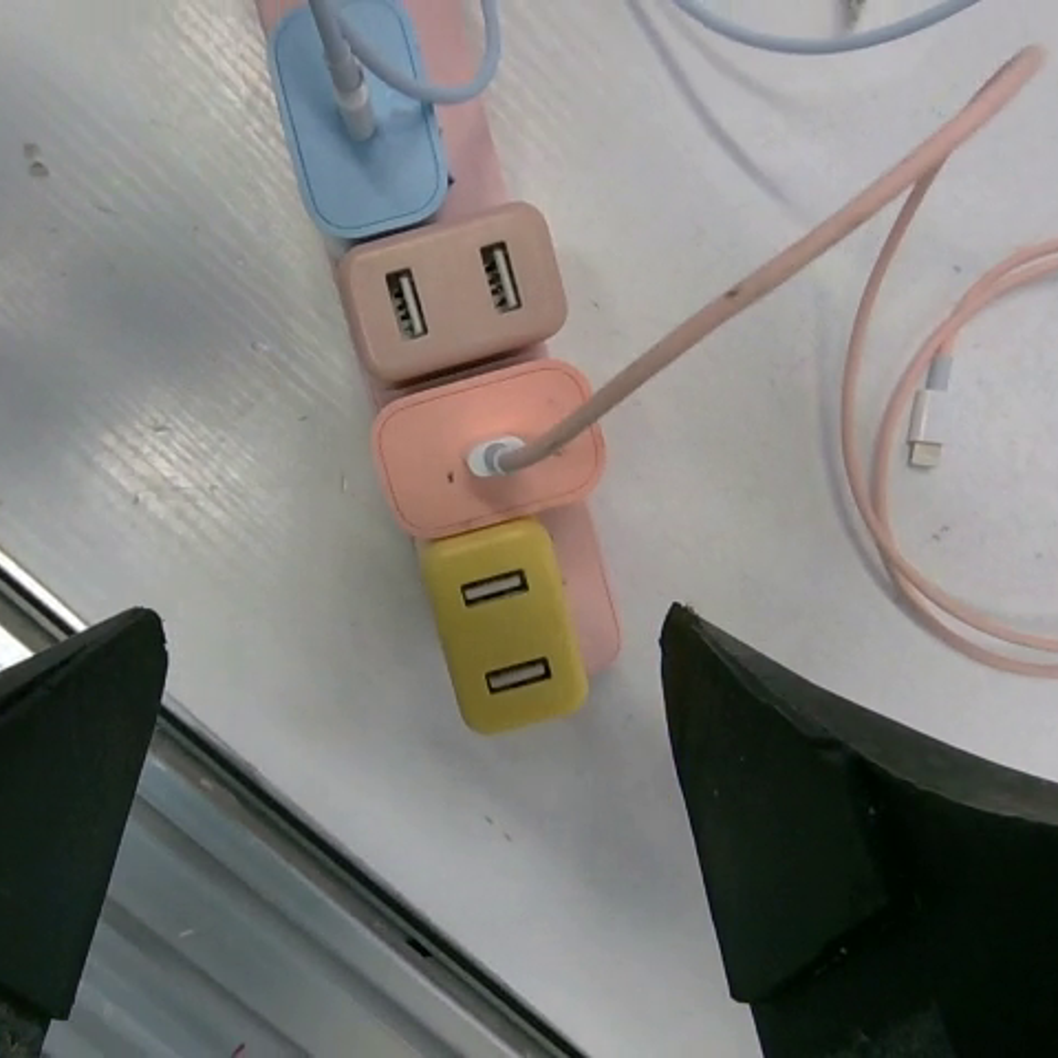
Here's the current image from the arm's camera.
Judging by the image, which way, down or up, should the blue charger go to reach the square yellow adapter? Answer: down
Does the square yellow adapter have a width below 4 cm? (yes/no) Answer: Yes.
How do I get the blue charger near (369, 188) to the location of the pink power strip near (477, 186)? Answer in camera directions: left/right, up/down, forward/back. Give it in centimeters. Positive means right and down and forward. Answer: 2.2, -1.7, 4.2
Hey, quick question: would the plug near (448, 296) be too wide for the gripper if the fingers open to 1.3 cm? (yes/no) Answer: Yes.
